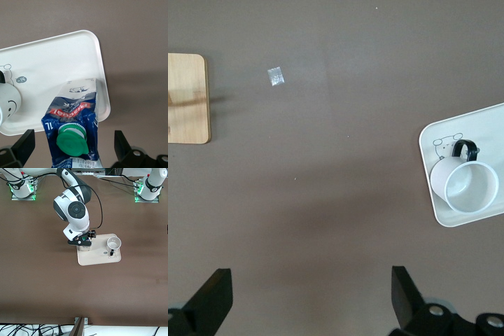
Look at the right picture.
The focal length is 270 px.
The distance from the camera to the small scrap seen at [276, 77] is 493 mm.
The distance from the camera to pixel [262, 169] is 525 mm.
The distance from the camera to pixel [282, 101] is 502 mm.
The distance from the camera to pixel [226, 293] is 143 mm.
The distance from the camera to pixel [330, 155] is 526 mm.
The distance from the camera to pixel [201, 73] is 480 mm.
